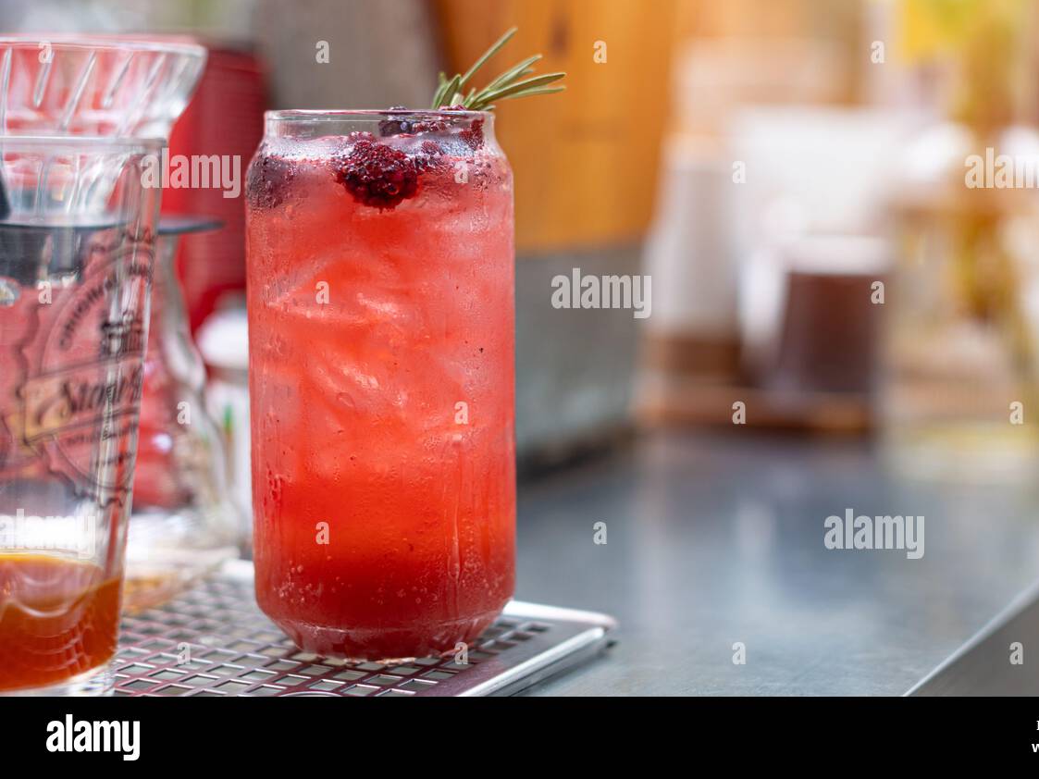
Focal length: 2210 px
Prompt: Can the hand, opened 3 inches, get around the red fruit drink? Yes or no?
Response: yes

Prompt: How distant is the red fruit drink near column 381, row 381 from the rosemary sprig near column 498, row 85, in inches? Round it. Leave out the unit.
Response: 3

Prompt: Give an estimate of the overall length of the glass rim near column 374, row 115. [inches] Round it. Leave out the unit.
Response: 2

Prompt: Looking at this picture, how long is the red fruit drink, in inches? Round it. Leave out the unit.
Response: 5

